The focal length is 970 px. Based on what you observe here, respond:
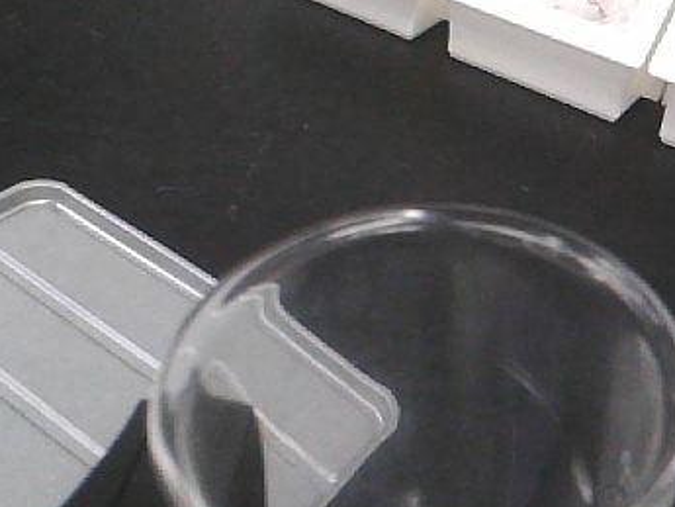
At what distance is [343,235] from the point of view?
0.397 feet

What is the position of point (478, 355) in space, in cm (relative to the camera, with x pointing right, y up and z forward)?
(1.9, -1.3, 12.7)

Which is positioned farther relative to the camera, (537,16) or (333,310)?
(537,16)

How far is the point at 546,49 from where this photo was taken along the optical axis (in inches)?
23.55

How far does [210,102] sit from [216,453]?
0.511 metres

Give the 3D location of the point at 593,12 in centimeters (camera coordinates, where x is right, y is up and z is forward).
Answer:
(18.7, 17.7, 69.4)

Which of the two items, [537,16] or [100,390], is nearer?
[100,390]

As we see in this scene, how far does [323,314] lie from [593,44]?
1.586 feet

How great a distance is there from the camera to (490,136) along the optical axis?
22.92 inches

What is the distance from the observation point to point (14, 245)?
0.480 meters

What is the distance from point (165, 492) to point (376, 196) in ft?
1.431

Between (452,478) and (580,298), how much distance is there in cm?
3.2

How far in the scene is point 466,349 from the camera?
5.03 inches

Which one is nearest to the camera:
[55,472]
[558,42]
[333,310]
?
[333,310]

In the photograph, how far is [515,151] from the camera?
57.0 cm

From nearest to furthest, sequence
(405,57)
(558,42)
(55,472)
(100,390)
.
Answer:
(55,472), (100,390), (558,42), (405,57)

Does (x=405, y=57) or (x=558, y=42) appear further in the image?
(x=405, y=57)

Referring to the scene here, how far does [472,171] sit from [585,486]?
0.443m

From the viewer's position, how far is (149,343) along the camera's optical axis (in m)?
0.432

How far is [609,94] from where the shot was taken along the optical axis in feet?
1.936

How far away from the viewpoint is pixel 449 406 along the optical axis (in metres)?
0.131

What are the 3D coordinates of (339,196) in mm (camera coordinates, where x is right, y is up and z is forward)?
(1, 31, 524)
